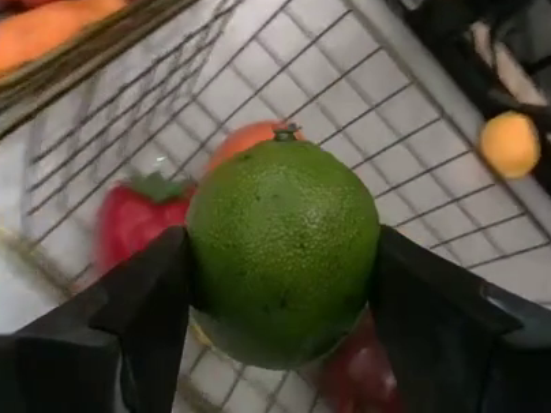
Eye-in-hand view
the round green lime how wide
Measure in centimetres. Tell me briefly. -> Best guess: 3.8 centimeters.
